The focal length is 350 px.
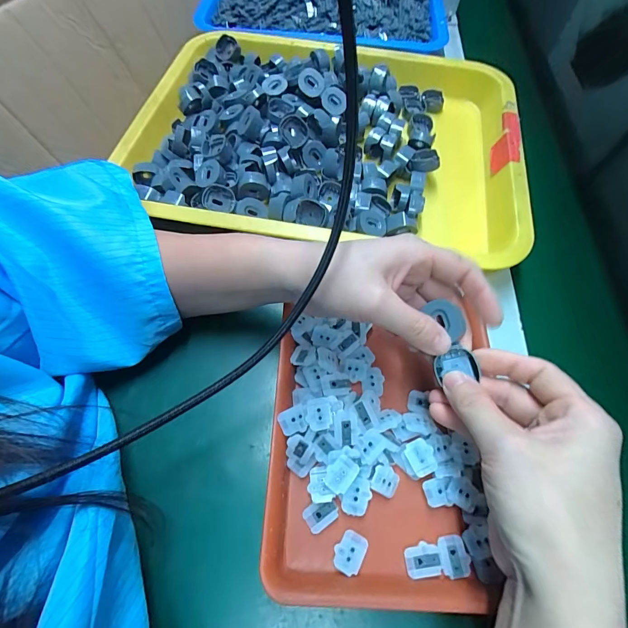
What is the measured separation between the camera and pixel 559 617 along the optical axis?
0.445ft

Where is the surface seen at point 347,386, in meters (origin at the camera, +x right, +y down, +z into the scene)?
(0.025, 0.053, 0.256)

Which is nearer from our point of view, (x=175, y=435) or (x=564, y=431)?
(x=564, y=431)

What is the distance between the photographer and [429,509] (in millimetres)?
227

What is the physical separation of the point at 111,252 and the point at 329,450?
19.2cm

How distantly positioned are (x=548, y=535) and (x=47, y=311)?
11.73 inches

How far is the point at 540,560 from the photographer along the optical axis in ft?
0.473

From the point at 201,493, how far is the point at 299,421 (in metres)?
0.082

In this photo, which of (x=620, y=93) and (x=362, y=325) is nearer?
(x=362, y=325)

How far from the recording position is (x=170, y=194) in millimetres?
322

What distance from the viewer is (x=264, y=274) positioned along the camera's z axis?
0.225 meters

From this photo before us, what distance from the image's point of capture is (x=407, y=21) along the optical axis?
0.453 m

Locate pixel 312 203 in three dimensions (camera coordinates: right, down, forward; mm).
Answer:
(-1, -97, 308)

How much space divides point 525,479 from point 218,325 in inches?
9.09

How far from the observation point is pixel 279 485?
0.223m

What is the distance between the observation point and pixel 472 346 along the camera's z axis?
223 millimetres

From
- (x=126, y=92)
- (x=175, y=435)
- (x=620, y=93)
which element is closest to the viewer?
(x=175, y=435)

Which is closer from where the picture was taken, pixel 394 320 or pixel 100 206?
pixel 394 320

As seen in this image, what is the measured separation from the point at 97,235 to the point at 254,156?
171 millimetres

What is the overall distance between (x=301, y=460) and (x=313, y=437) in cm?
1.7

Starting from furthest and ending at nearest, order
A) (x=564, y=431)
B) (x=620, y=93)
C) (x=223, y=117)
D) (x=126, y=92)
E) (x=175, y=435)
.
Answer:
1. (x=620, y=93)
2. (x=126, y=92)
3. (x=223, y=117)
4. (x=175, y=435)
5. (x=564, y=431)

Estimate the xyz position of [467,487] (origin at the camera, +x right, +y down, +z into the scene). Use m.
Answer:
(0.097, 0.109, 0.222)

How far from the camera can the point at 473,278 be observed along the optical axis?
21.1 centimetres
